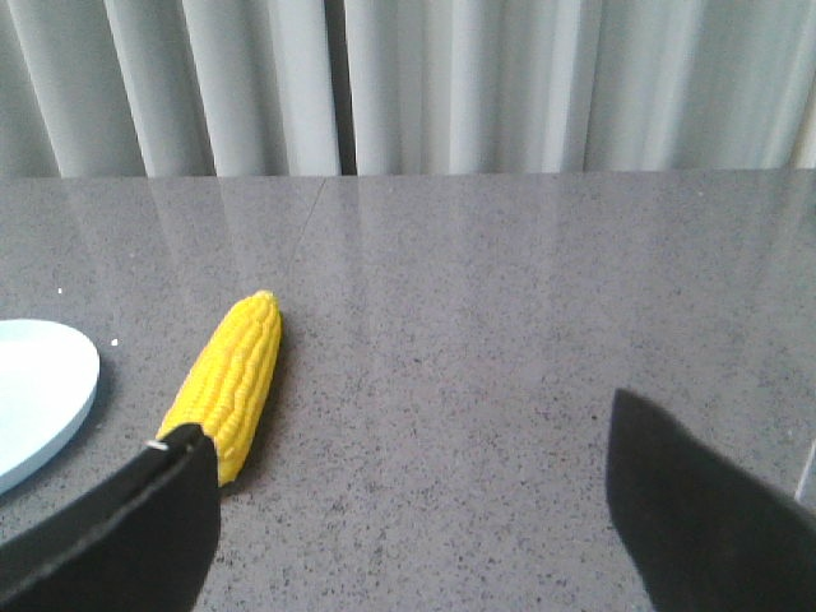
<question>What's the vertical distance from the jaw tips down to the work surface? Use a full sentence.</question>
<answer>To bring its tips level with the work surface, the hand must descend 19.1 centimetres.</answer>
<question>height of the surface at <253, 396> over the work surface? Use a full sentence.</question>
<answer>Measured up from the work surface, the surface at <253, 396> is at 3.4 centimetres.</answer>
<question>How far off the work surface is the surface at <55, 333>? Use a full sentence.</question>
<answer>Relative to the work surface, the height of the surface at <55, 333> is 1.9 centimetres.</answer>
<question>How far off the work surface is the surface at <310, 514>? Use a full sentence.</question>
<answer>Measured up from the work surface, the surface at <310, 514> is at 0.0 centimetres.</answer>
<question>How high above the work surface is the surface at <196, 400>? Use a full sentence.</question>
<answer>Measured up from the work surface, the surface at <196, 400> is at 4.7 centimetres.</answer>
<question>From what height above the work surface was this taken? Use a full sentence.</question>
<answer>The camera is 27.9 centimetres above the work surface.</answer>
